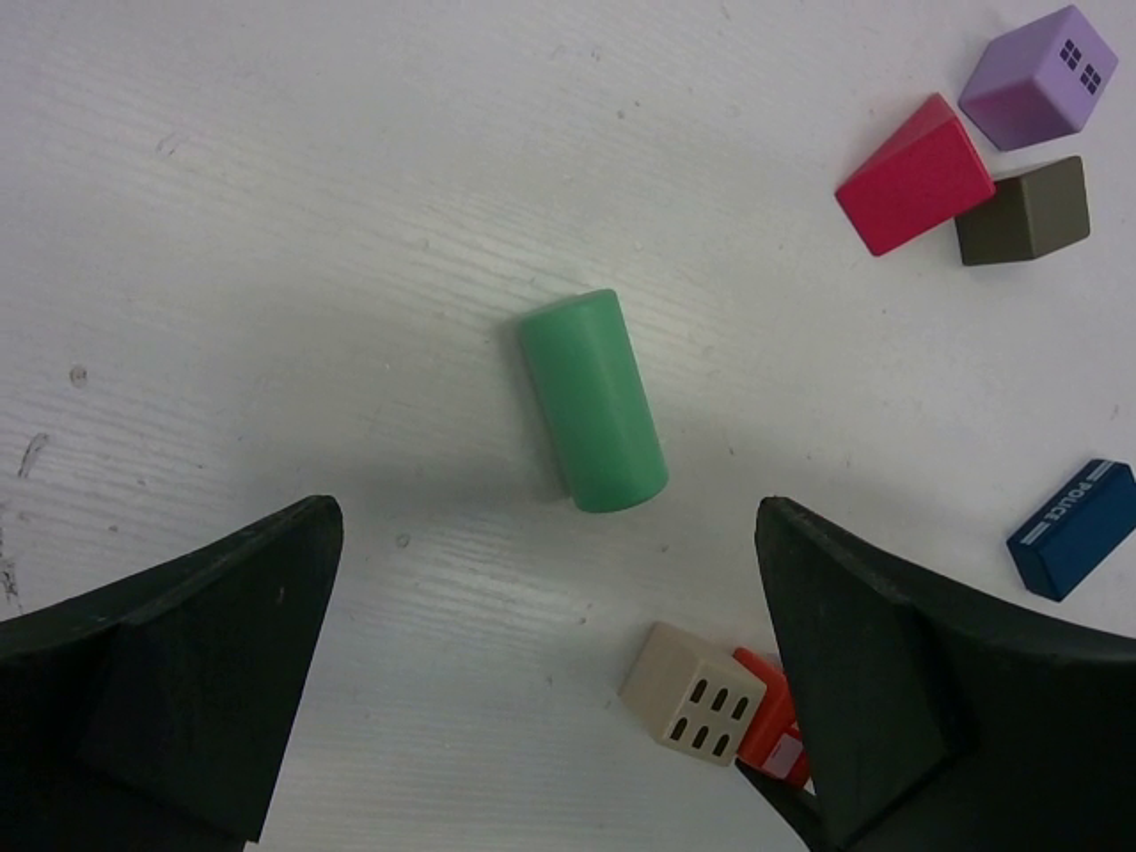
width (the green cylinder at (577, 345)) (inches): 1.1
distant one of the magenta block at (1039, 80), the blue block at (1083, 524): blue block
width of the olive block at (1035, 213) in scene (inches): 1.1
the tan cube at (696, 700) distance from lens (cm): 20.6
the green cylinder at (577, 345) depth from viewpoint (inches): 7.2
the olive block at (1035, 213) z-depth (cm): 23.1
